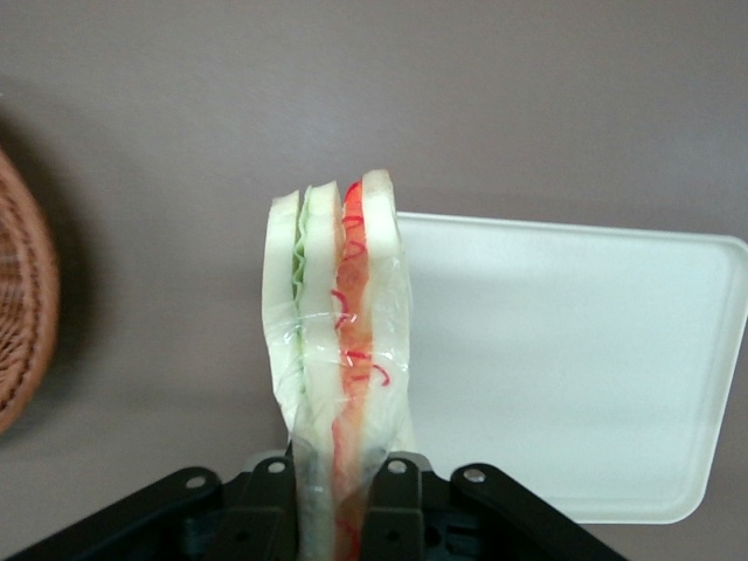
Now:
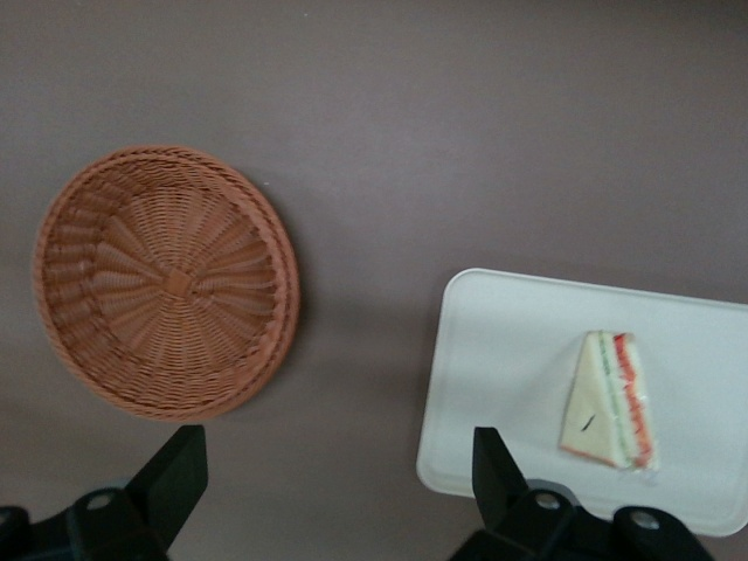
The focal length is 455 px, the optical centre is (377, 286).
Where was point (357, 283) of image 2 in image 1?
[165, 243]
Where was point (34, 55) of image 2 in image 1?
out of view
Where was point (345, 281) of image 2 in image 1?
[147, 240]
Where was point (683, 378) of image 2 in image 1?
[622, 335]
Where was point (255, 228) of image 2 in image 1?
out of view
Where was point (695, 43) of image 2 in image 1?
out of view
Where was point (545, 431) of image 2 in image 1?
[454, 424]
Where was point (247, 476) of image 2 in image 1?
[40, 539]
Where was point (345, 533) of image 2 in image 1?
out of view
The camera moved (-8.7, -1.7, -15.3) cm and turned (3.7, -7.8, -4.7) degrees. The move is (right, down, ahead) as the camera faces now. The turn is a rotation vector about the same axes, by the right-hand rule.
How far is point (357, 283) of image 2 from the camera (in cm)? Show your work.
Same point in image 1: (165, 243)
Lens distortion: small
Without the rotation = (165, 243) rotated by (-3.7, 7.8, 4.7) degrees = (240, 260)
Parallax in x = 240 - 357 = -117 px
Pixels from centre = 240 - 377 = -137 px
Depth = (focal length · move right - pixels from centre · move ahead) / parallax = (455 · (-8.7) - (-137) · (-15.3)) / (-117) = (-3958.5 - 2096.1) / (-117) = -6054.6 / (-117) = 51.7 cm
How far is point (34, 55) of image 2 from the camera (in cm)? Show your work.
Same point in image 1: out of view, so can't triangulate
Depth ≈ 50.7 cm
